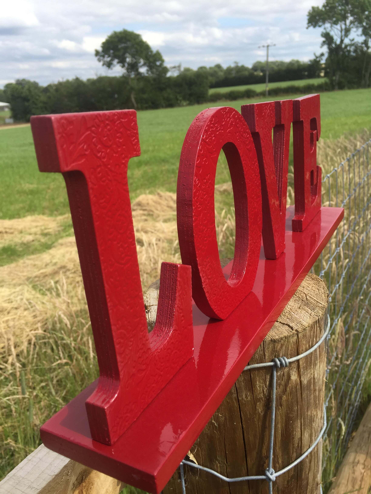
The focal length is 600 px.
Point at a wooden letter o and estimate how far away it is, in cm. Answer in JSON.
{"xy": [203, 209], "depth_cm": 35.5}
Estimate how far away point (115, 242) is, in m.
0.349
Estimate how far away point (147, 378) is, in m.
0.352
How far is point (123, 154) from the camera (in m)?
0.349
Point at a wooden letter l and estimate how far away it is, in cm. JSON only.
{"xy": [115, 265], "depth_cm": 34.9}
